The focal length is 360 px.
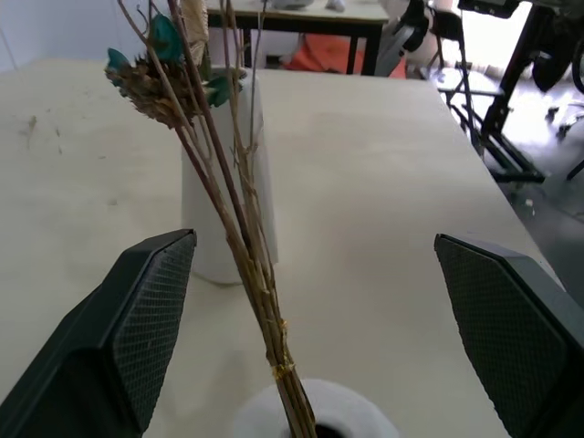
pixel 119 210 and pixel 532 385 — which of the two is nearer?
pixel 532 385

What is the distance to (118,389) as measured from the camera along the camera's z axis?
0.200 ft

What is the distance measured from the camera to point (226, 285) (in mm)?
269

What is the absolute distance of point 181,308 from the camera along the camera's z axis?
0.09 metres

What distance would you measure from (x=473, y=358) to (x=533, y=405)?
0.02 metres

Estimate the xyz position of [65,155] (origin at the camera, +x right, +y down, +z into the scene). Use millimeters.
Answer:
(-269, -78, 420)

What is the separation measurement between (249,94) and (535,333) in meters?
0.18

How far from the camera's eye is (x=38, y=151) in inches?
16.67

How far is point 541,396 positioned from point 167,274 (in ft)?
0.25

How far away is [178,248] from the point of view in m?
0.09

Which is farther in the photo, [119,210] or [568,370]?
[119,210]

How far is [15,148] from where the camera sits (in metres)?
0.43

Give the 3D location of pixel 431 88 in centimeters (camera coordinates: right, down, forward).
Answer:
(25.8, -24.7, 66.3)

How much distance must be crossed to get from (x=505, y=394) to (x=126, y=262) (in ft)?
0.27

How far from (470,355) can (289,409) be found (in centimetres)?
6.1

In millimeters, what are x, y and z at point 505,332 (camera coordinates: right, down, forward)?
(43, 22, 71)

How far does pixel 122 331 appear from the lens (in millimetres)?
60

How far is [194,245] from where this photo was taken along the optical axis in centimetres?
10.3

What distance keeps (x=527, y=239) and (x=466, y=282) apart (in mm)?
309

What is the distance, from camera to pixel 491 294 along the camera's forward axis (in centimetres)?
7.6

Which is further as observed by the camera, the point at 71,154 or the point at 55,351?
the point at 71,154
